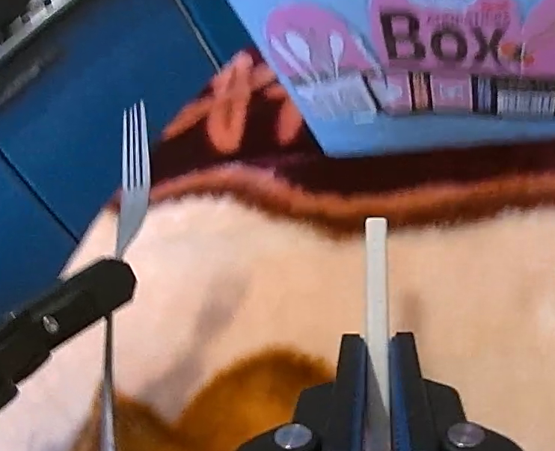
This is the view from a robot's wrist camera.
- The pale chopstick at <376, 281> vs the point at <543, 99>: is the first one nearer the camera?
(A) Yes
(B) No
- (A)
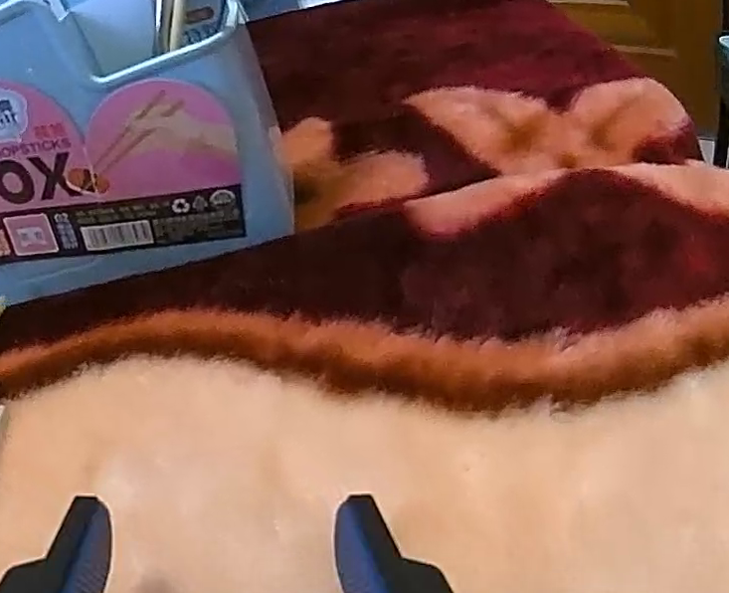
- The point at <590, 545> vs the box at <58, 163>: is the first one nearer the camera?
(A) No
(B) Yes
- (B)
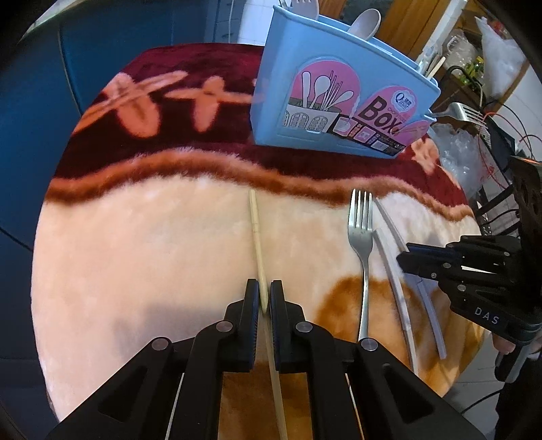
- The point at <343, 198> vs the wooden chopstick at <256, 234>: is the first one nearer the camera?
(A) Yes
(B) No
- (B)
